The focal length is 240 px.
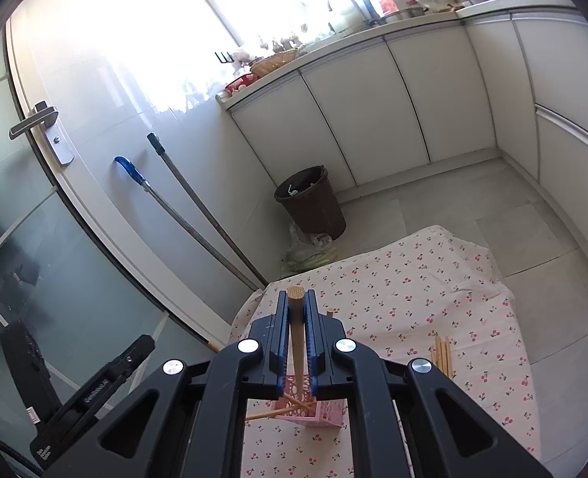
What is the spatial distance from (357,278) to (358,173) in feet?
2.506

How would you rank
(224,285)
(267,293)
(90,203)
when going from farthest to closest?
(224,285) > (267,293) > (90,203)

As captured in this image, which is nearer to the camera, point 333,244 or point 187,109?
point 187,109

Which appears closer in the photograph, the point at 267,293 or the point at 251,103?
the point at 267,293

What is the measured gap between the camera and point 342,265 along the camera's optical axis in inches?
22.26

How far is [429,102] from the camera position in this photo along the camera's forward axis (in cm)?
81.0

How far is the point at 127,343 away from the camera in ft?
1.167

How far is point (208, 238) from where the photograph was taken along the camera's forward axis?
77.8 cm

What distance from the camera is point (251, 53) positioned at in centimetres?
124.7

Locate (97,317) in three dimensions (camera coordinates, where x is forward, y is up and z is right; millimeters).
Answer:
(318, -142, -361)

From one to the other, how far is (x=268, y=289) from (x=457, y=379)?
517 millimetres

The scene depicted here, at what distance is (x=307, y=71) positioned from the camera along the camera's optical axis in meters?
0.853

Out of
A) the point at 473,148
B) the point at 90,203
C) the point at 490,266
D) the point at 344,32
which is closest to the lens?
the point at 90,203

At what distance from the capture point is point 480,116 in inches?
29.93

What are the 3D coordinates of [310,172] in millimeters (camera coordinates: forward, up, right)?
(1124, 316, 76)

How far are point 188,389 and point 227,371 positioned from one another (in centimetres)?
1.5

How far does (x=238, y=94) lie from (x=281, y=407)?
1.160 metres

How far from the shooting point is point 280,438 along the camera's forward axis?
317 millimetres

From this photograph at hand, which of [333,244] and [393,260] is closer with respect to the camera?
[393,260]

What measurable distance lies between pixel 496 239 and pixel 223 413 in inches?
36.55

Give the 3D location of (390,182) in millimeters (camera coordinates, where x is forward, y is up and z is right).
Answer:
(1129, 283, 485)

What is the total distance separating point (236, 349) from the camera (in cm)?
7.9

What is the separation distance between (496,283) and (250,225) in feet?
2.920
